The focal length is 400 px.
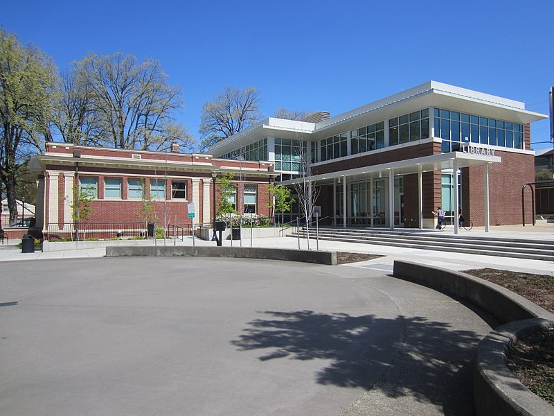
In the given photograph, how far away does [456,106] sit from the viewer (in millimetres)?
27484

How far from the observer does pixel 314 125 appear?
3816cm

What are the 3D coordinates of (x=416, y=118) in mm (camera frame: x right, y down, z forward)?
(9813, -6306, 27891)

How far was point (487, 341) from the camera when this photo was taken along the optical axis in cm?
427

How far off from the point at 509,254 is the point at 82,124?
4501 centimetres

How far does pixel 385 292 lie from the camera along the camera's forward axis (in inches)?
380

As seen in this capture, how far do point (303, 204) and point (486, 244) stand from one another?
12058mm

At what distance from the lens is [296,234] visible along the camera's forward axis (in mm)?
30688

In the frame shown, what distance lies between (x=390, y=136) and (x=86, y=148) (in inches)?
894

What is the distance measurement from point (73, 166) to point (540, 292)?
1144 inches

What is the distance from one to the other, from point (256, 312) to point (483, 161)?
65.0 ft

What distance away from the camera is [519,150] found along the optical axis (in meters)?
31.3

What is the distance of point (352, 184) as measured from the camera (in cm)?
3425

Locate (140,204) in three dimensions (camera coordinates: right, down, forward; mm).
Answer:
(-10421, -239, 30375)

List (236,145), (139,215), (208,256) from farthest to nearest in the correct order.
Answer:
(236,145) → (139,215) → (208,256)

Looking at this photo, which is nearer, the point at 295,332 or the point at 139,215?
the point at 295,332

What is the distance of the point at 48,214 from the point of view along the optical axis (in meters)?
27.6

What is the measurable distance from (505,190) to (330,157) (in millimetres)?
14496

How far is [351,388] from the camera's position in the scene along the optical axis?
4.29 meters

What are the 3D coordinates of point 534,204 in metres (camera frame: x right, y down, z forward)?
(20.92, -0.31, 32.25)

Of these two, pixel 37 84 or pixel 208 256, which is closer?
pixel 208 256

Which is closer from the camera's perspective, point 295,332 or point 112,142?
point 295,332

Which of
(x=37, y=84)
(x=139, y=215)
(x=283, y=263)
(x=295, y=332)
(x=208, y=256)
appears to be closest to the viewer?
(x=295, y=332)
